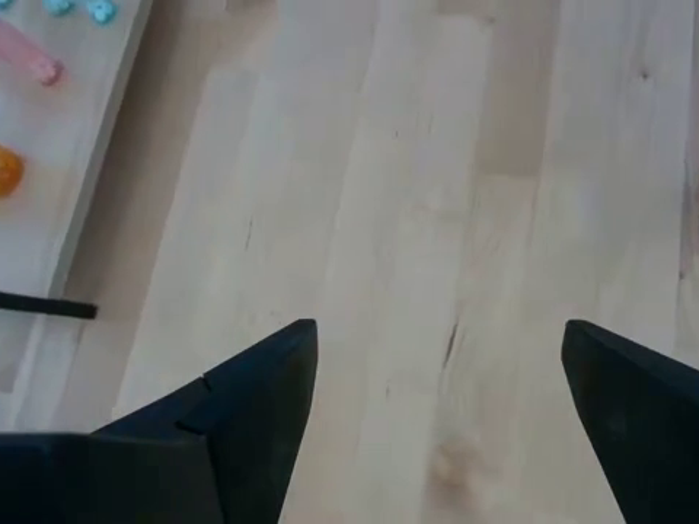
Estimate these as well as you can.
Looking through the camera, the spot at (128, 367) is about 37.3 cm away.
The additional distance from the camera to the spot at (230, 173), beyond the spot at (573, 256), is 8.6 cm.
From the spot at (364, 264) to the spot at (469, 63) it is 17.4 cm.
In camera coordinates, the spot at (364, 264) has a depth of 34.0 cm.
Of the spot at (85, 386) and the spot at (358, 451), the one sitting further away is the spot at (85, 386).
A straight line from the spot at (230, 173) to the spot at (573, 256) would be 26.6 cm long.
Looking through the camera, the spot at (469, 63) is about 35.3 cm away.
